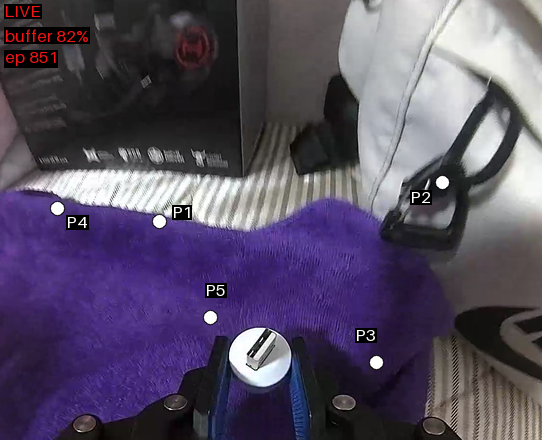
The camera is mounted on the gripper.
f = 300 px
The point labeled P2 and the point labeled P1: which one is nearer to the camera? the point labeled P2
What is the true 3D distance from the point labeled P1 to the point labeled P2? 4.8 in
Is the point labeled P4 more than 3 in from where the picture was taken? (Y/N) Y
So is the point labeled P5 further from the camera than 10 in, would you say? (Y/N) N
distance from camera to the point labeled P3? 4.1 in
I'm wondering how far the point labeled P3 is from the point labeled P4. 7.4 in
